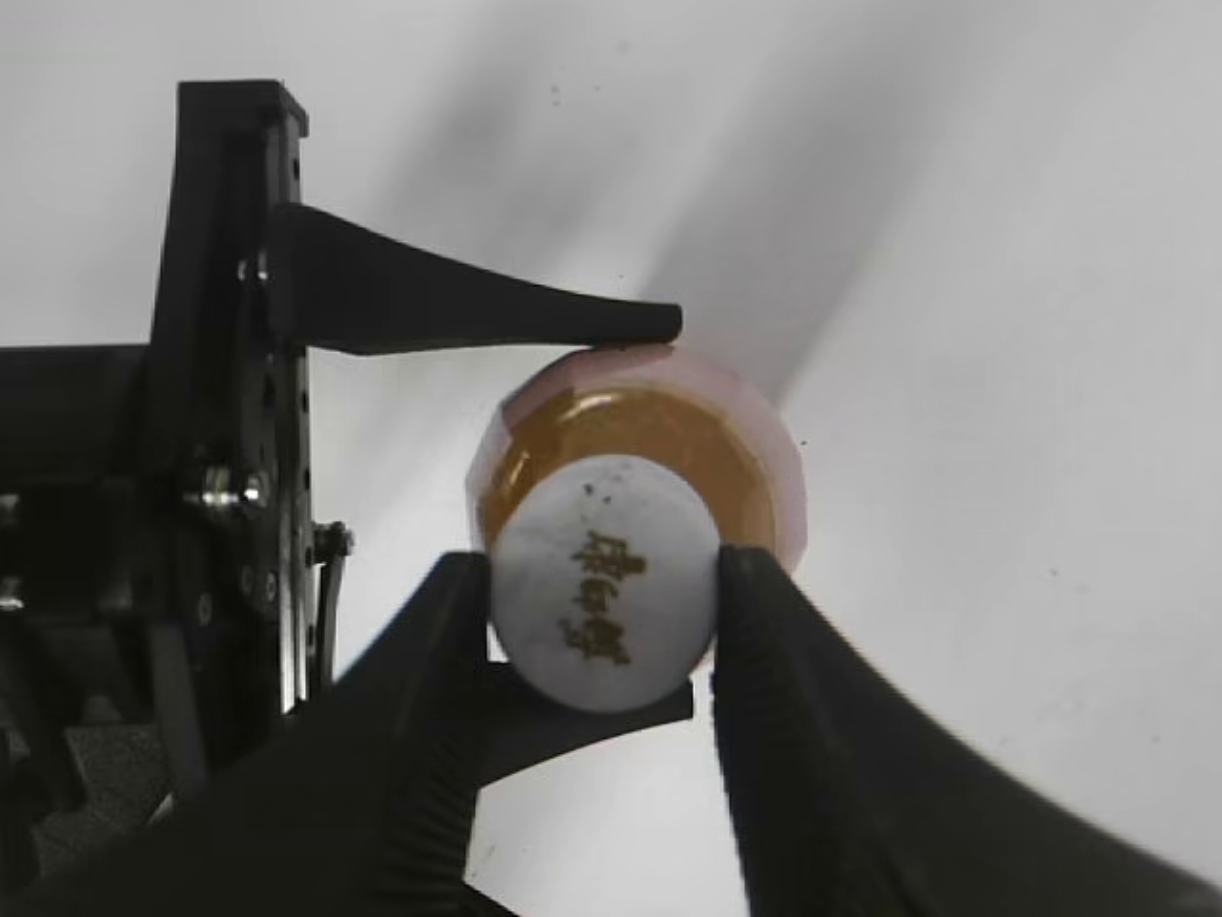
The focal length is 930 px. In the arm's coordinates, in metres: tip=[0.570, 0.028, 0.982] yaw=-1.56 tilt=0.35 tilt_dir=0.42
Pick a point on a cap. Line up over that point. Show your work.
Cap: at (606, 583)
Where the gripper would land: (607, 619)
Error right in the image ~ 0.000 m
Error up in the image ~ 0.006 m
Image right, in the arm's axes = (cos(yaw), sin(yaw)) = (cos(-1.56), sin(-1.56)) = (0.011, -1.000)
Image up, in the arm's axes = (-sin(yaw), cos(yaw)) = (1.000, 0.011)
Move = error right * image right + error up * image up = 0.000 * (0.011, -1.000) + 0.006 * (1.000, 0.011) = (0.006, 0.000) m
New position = tip + move = (0.570, 0.028) + (0.006, 0.000) = (0.576, 0.028) m
Length of the move = sqrt(0.006**2 + 0.000**2) = 0.006 m
Lined up to begin with (within 0.02 m)? 0.006 < 0.02, so yes
